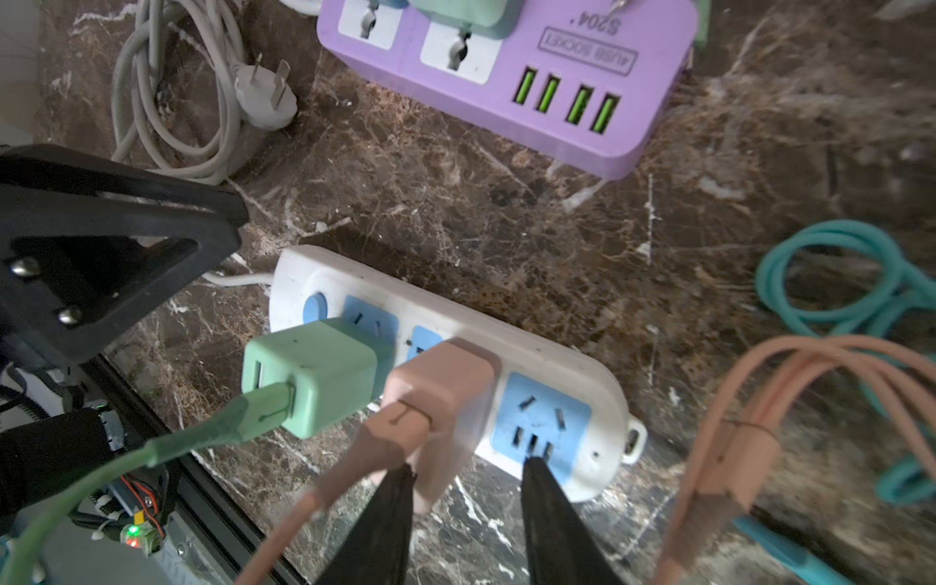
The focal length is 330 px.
Question: Which is closer to the manipulator's fingertips, the white power strip at pixel <317, 275> or the plug at pixel <261, 88>?
Answer: The white power strip.

Question: pointing at the green charger at pixel <333, 362>: required horizontal and vertical move
Report lengths in cm. Round it.
Answer: Left 5 cm / up 1 cm.

Question: Project the fingertip-to-green charger at pixel <333, 362> vector onto the approach axis: how long is it? Report lengths in cm. Round it.
Answer: 4 cm.

